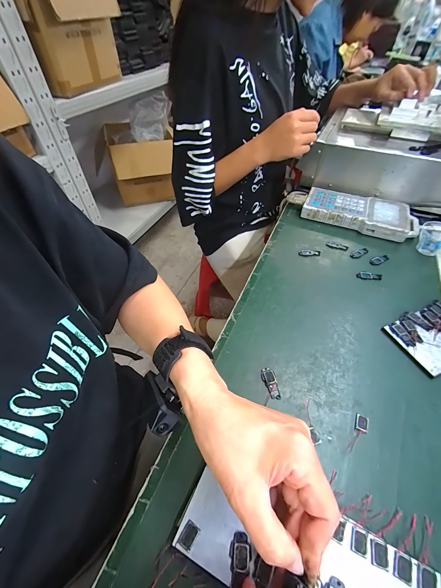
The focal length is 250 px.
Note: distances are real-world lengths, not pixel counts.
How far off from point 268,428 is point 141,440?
0.944ft

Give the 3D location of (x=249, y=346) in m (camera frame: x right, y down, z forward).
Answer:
(0.040, 0.073, 0.346)

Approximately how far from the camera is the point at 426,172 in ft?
1.60

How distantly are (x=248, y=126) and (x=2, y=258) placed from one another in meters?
0.58

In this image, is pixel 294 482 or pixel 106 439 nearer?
pixel 294 482

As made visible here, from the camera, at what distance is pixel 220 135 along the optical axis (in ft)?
1.92

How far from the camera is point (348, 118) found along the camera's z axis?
0.57m

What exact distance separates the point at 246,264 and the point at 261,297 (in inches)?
14.32

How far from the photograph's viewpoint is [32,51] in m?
0.67

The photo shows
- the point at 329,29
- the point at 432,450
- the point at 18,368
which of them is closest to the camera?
the point at 18,368

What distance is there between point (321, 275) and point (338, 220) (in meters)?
0.15

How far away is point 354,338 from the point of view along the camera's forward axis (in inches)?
13.89

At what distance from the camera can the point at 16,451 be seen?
0.19 meters

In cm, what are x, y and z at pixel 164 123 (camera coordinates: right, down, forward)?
(-29.3, -89.0, 130.1)

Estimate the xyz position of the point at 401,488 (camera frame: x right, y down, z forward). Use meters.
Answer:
(0.178, 0.191, 0.245)

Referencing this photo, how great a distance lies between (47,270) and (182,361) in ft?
0.46

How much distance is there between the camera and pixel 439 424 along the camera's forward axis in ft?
0.92

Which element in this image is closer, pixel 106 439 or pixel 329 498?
pixel 329 498

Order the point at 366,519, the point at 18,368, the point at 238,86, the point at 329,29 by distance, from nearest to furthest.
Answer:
the point at 18,368 → the point at 366,519 → the point at 238,86 → the point at 329,29

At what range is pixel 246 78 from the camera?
50.9 cm

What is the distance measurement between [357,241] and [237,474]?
46.8 centimetres

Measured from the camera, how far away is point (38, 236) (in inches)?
7.66

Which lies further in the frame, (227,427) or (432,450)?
(432,450)
